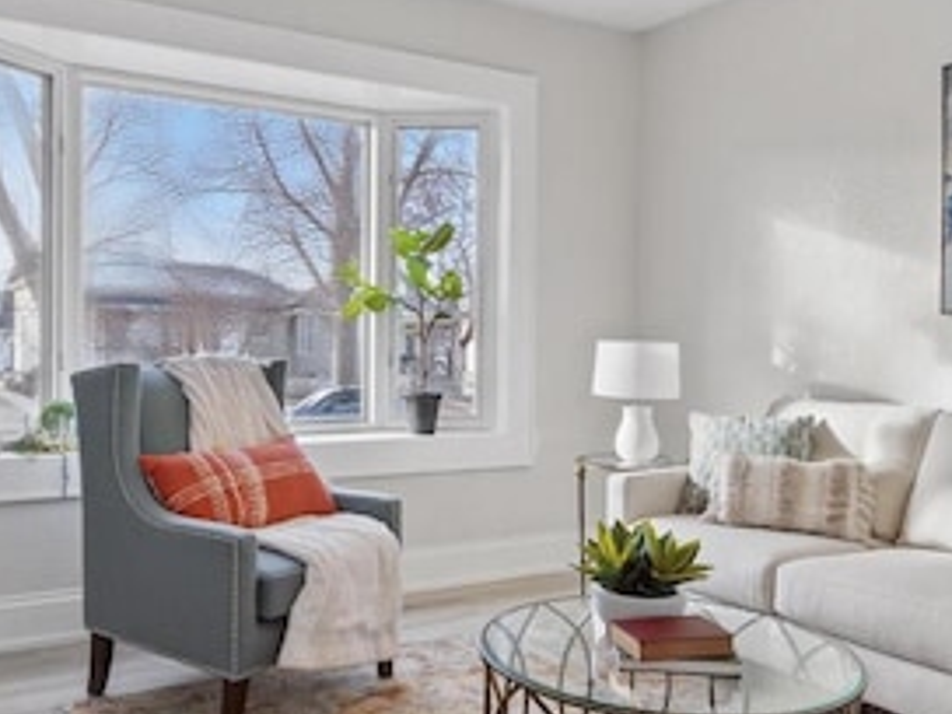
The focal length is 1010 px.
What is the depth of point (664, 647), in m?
1.85
